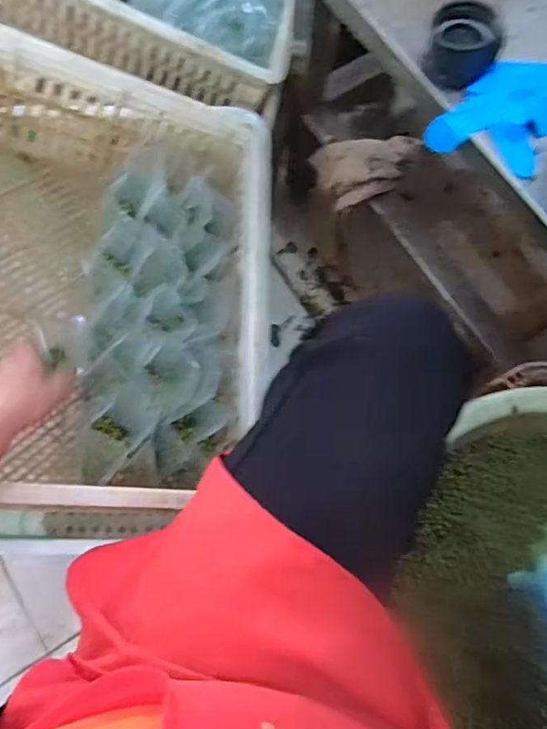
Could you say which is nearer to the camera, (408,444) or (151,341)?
(408,444)

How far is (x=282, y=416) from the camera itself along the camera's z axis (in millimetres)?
419

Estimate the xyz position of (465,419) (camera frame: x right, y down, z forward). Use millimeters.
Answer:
(186, 54, 535)

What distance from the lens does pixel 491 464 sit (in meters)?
0.577

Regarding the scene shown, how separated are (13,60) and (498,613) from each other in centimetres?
72.1

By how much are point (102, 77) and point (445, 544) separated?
597mm

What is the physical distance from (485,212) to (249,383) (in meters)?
0.599

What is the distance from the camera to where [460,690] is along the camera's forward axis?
0.497m

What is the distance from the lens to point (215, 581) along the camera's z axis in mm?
377

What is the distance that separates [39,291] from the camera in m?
0.655

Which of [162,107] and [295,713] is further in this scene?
[162,107]

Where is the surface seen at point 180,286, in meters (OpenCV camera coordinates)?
(-0.100, -0.083, 0.612)

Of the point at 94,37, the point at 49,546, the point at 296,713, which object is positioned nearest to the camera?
the point at 296,713

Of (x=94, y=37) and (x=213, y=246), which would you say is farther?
(x=94, y=37)

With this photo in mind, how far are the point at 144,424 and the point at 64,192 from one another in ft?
1.122

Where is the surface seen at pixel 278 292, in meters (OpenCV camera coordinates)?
(0.009, -0.117, 0.935)

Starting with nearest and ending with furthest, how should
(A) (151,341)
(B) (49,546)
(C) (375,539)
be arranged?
(C) (375,539)
(A) (151,341)
(B) (49,546)

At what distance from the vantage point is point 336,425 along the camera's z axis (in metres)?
0.430

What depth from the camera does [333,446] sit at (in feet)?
1.411

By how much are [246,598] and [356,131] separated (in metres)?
0.830

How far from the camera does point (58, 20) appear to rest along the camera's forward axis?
2.324 feet

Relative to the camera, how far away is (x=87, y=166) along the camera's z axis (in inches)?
28.13

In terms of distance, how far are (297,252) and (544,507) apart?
59.0 cm
